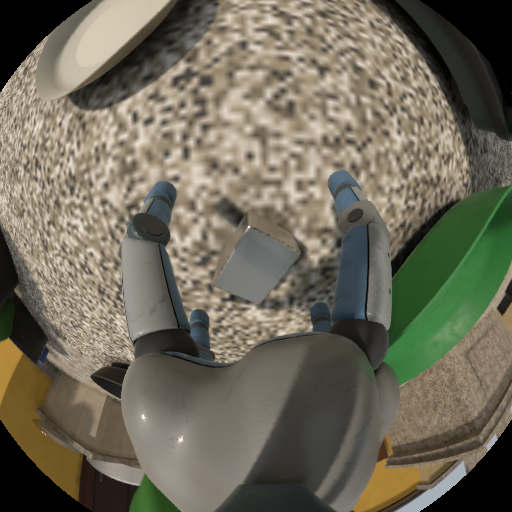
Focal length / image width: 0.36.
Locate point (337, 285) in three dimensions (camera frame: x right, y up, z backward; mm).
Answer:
(30, -11, -62)

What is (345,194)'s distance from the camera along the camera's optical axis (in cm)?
8.9

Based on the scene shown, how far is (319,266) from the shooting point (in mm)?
243

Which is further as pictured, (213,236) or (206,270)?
(206,270)

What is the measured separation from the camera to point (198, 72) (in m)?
0.113

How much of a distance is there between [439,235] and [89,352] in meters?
0.974

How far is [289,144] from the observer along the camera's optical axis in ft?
0.533

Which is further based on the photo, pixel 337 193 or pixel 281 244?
pixel 281 244

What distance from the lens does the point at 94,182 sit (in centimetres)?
16.1

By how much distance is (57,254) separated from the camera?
8.17 inches

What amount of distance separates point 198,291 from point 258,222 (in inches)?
5.77

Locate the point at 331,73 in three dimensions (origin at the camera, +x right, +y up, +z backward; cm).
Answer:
(8.2, 19.8, -11.5)

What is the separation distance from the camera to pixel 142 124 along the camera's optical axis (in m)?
0.137

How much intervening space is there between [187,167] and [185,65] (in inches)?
4.87

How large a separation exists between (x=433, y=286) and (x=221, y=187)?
0.795 feet

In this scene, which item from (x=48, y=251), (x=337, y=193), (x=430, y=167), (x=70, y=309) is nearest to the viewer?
(x=337, y=193)

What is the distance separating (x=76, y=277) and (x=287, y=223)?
0.402 m

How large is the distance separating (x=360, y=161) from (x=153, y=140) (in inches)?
9.24

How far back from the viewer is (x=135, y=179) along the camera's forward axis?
0.169 meters

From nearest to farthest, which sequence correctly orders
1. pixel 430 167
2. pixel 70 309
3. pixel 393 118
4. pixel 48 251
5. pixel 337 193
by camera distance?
pixel 337 193 → pixel 393 118 → pixel 430 167 → pixel 48 251 → pixel 70 309

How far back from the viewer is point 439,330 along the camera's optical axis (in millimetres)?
351

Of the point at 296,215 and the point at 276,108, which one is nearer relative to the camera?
the point at 276,108

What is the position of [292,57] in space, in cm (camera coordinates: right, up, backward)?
(3.8, 20.8, -10.7)
